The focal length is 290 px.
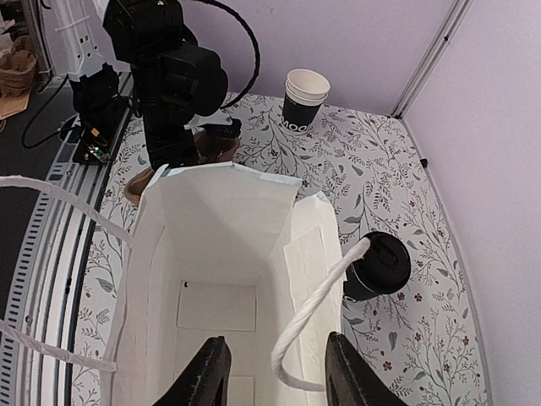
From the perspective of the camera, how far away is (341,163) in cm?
60.1

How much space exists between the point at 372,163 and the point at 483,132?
26.9 cm

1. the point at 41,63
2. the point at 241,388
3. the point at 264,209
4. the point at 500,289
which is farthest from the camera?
the point at 41,63

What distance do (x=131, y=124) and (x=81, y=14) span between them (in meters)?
0.264

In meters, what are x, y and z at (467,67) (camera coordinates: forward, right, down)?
(0.517, 0.460, -0.313)

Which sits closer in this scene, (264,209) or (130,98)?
(264,209)

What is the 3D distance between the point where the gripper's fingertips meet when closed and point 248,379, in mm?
314

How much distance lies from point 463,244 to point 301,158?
0.412 m

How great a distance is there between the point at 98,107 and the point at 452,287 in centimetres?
76.3

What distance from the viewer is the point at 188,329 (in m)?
0.363

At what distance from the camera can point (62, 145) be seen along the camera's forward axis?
48.3 centimetres

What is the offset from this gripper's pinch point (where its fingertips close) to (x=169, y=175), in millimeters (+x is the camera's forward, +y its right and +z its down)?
(106, -75, -71)

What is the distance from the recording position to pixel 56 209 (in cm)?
40.8

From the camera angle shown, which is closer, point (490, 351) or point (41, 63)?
point (490, 351)

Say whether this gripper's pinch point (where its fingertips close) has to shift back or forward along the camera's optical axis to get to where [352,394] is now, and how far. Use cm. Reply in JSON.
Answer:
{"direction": "back", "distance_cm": 3.0}

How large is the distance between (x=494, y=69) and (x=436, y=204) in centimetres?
33.9

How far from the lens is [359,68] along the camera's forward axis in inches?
27.15

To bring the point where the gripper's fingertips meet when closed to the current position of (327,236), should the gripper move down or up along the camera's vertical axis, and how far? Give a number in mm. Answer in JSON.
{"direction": "up", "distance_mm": 28}

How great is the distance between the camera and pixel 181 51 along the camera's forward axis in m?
0.269

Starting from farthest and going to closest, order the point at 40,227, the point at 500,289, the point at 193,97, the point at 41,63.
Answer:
the point at 41,63
the point at 500,289
the point at 40,227
the point at 193,97

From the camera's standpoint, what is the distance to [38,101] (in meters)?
0.534

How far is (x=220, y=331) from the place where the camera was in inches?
14.62

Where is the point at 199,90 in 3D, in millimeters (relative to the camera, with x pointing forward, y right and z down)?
(275, -74, -114)

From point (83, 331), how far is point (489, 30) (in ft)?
3.109

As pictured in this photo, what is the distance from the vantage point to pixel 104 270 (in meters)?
0.379

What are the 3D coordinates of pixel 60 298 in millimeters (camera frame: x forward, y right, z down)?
(335, -317, 146)

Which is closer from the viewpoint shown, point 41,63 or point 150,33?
point 150,33
